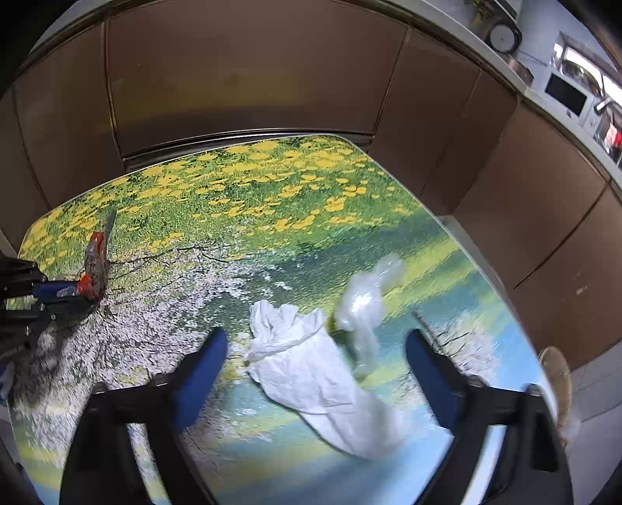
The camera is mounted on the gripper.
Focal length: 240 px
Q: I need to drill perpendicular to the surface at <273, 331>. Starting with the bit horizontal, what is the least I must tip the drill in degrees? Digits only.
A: 68
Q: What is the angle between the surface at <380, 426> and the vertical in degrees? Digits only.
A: 89
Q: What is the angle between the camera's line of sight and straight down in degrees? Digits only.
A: 40
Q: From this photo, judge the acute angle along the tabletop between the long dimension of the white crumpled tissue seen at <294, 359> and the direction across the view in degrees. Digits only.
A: 53
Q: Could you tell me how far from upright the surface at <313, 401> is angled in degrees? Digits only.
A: 59
